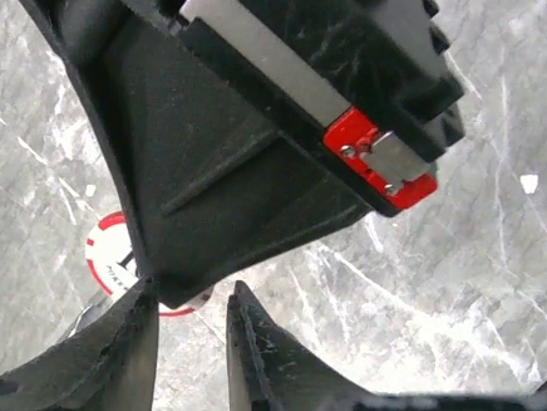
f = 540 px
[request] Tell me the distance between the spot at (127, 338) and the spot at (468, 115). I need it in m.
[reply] 0.245 m.
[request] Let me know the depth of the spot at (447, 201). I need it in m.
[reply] 0.296 m.
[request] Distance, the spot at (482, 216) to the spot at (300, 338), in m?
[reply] 0.116 m.
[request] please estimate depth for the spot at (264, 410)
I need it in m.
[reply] 0.065 m.
